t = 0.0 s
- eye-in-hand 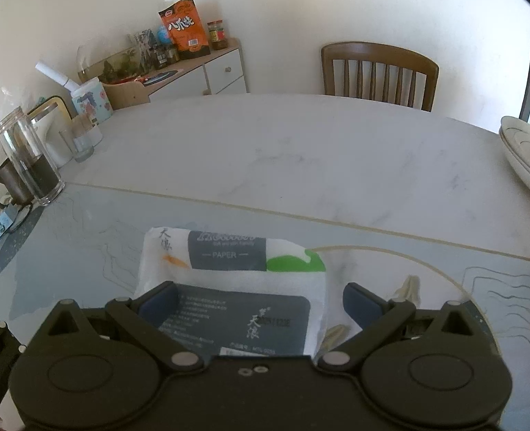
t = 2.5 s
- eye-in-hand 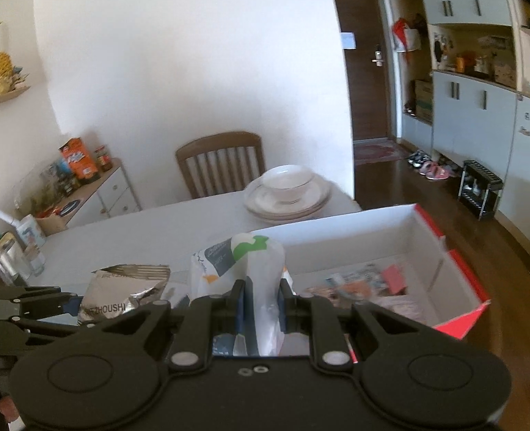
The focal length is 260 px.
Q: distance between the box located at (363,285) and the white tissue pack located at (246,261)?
0.299 metres
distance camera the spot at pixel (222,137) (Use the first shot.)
0.359 metres
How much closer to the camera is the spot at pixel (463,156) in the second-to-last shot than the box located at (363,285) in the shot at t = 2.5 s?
0.100 metres
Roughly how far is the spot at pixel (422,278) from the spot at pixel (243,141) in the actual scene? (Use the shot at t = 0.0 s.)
0.275 metres
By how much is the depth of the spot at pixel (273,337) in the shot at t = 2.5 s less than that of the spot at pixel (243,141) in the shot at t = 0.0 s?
0.225 metres
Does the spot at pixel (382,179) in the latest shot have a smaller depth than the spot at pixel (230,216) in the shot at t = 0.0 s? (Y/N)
N
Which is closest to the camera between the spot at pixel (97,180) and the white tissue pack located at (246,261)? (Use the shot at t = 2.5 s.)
The white tissue pack located at (246,261)
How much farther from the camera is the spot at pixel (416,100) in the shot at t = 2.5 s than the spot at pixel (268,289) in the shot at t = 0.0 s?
2.036 metres
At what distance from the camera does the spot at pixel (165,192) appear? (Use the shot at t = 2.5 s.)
1.420 metres
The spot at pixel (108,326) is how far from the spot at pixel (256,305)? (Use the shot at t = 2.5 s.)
0.072 metres
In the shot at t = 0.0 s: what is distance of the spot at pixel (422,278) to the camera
0.169 metres
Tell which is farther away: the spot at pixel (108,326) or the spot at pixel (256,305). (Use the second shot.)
The spot at pixel (256,305)
